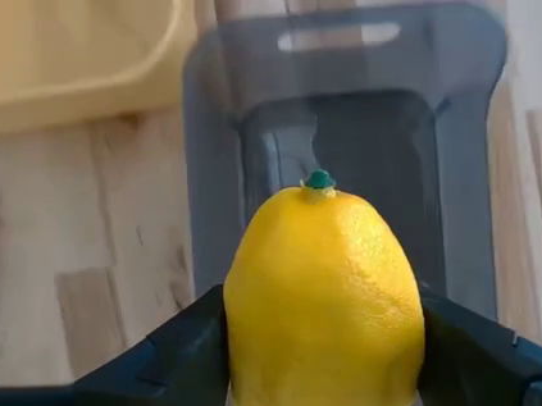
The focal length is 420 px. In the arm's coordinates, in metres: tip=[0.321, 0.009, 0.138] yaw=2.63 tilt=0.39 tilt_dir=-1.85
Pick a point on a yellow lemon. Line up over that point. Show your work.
Yellow lemon: at (326, 319)
Going straight down, the gripper lands at: (328, 303)
Offset right in the picture ≈ 0.000 m
Offset up in the picture ≈ 0.001 m
Picture right, in the arm's axes = (cos(yaw), sin(yaw)) = (cos(2.63), sin(2.63)) = (-0.872, 0.490)
Picture up, in the arm's axes = (-sin(yaw), cos(yaw)) = (-0.490, -0.872)
Move = offset right * picture right + offset up * picture up = 0.000 * (-0.872, 0.490) + 0.001 * (-0.490, -0.872) = (0.000, -0.001) m
New position = tip + move = (0.321, 0.009) + (0.000, -0.001) = (0.321, 0.008) m
Length of the move = sqrt(0.000^2 + (-0.001)^2) = 0.001 m
Already lined up (within 0.02 m)? 0.001 < 0.02, so yes
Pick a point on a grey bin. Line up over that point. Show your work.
Grey bin: at (344, 153)
Going straight down, the gripper lands at: (328, 303)
Offset right in the picture ≈ 0.009 m
Offset up in the picture ≈ 0.072 m
Picture right, in the arm's axes = (cos(yaw), sin(yaw)) = (cos(2.63), sin(2.63)) = (-0.872, 0.490)
Picture up, in the arm's axes = (-sin(yaw), cos(yaw)) = (-0.490, -0.872)
Move = offset right * picture right + offset up * picture up = 0.009 * (-0.872, 0.490) + 0.072 * (-0.490, -0.872) = (-0.043, -0.058) m
New position = tip + move = (0.321, 0.009) + (-0.043, -0.058) = (0.278, -0.049) m
Length of the move = sqrt((-0.043)^2 + (-0.058)^2) = 0.072 m
Already lined up (within 0.02 m)? 0.072 >= 0.02, so no
